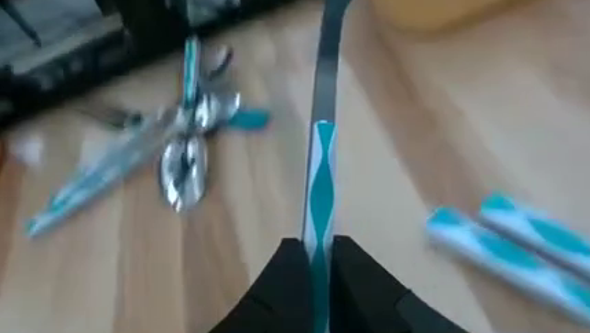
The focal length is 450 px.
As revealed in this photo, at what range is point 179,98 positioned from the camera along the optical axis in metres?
0.351

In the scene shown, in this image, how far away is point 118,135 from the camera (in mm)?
354

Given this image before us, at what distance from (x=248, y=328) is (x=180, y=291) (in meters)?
0.184

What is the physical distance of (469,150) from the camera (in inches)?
9.33

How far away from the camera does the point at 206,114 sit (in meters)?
0.322

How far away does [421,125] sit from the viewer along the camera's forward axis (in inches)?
10.18

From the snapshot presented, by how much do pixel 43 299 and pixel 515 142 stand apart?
0.282 m

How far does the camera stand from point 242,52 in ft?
1.240

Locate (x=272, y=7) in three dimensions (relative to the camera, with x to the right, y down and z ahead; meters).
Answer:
(-0.020, -0.143, 0.405)

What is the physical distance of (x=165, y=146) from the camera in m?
0.315

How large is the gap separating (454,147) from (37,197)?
30.2cm

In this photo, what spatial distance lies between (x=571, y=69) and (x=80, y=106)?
385mm

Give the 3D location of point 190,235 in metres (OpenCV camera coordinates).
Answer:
(-0.062, 0.041, 0.258)

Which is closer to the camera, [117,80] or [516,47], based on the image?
[516,47]

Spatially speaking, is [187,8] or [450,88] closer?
[450,88]

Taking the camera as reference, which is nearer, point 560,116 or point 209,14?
point 560,116

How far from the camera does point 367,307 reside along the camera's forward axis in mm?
71
